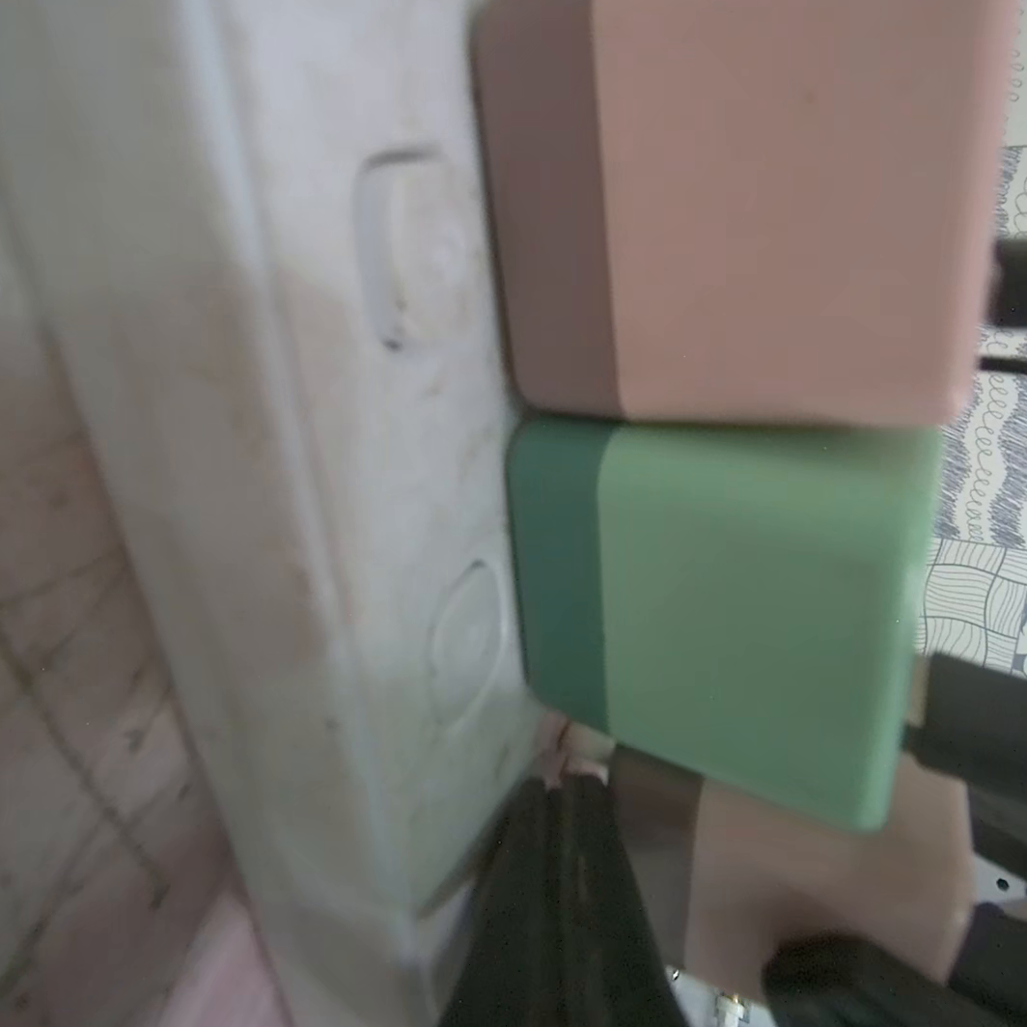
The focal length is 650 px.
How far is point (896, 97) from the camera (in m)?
0.05
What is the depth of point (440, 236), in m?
0.06
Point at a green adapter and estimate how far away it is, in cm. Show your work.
Position in the image: (729, 605)
Endpoints: (516, 582), (917, 633)
Span in pixels = sqrt((917 - 516)**2 + (633 - 582)**2) = 404 px
True span ~ 4.5 cm
Depth = focal length * true span / span in pixels = 650 * 4.5 / 404 = 7.2 cm
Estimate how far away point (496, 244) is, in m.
0.07
